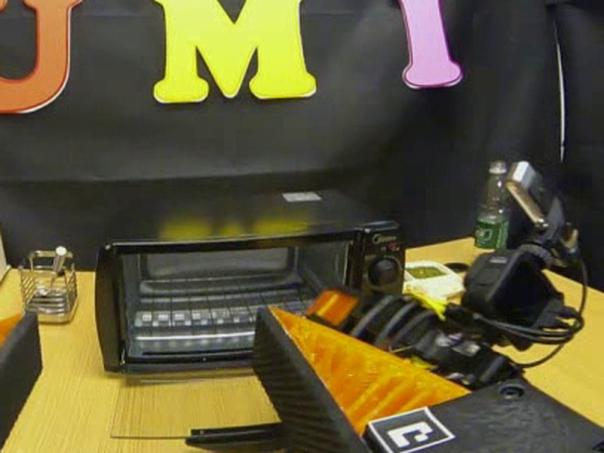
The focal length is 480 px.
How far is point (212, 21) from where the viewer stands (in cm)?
83.3

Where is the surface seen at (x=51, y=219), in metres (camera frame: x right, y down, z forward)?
(-0.480, 0.000, 0.831)

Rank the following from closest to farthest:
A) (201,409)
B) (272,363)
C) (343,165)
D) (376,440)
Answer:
1. (376,440)
2. (272,363)
3. (201,409)
4. (343,165)

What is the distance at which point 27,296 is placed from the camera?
0.56 metres

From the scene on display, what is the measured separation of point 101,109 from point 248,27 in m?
0.35

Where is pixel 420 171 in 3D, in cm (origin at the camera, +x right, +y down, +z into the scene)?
(26.9, -12.5, 104.2)

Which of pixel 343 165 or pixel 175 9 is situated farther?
pixel 343 165

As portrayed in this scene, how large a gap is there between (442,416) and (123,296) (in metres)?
0.41

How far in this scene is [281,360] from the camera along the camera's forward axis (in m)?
0.14

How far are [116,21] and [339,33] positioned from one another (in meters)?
0.46

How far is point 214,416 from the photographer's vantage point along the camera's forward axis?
42.5cm

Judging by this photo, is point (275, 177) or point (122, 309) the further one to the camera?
point (275, 177)

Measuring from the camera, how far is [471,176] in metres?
1.04

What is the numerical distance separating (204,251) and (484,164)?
80.4 centimetres

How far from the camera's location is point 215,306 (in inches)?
22.76

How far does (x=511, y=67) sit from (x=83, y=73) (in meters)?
0.97

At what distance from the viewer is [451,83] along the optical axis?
1.01 meters

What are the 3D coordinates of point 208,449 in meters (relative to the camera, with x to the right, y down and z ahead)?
(-0.061, 0.226, 0.372)

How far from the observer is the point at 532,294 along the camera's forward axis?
301 millimetres

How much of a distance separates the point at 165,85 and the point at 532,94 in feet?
2.79

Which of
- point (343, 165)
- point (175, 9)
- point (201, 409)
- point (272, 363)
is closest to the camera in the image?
point (272, 363)

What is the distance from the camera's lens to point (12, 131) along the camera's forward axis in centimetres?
75.7
